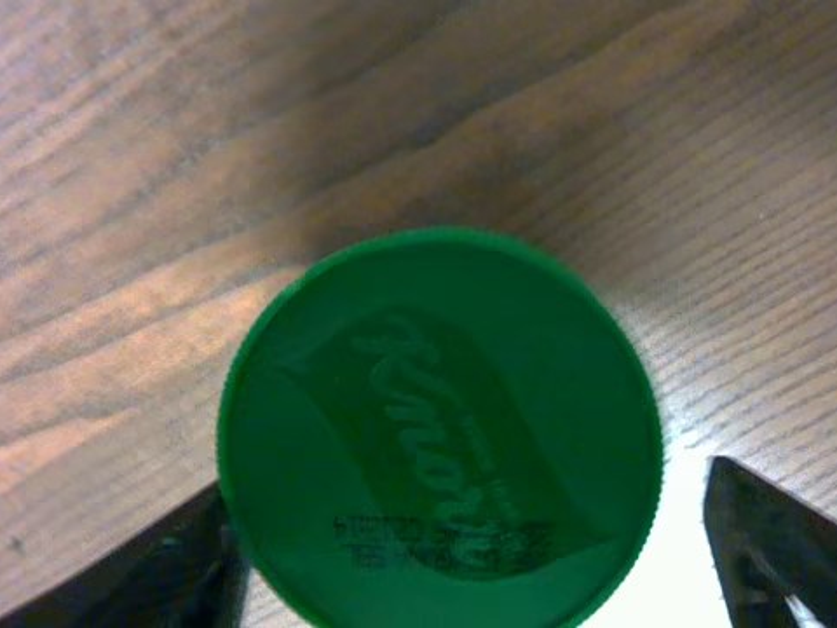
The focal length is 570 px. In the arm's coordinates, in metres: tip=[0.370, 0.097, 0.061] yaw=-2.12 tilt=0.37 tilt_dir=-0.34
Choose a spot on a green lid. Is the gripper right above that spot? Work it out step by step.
Green lid: pixel (440, 442)
Spot straight below the gripper: (465, 519)
Gap right in the image ≈ -0.002 m
Gap up in the image ≈ 0.018 m
Image right, in the arm's axes = (cos(yaw), sin(yaw)) = (cos(-2.12), sin(-2.12)) = (-0.522, -0.853)
Image up, in the arm's axes = (-sin(yaw), cos(yaw)) = (0.853, -0.522)
Move = gap right * image right + gap up * image up = -0.002 * (-0.522, -0.853) + 0.018 * (0.853, -0.522) = (0.016, -0.008) m
New position = tip + move = (0.370, 0.097) + (0.016, -0.008) = (0.386, 0.089) m
Distance to move = sqrt(0.016^2 + (-0.008)^2) = 0.018 m
Lined up (within 0.02 m)? 0.018 < 0.02, so yes
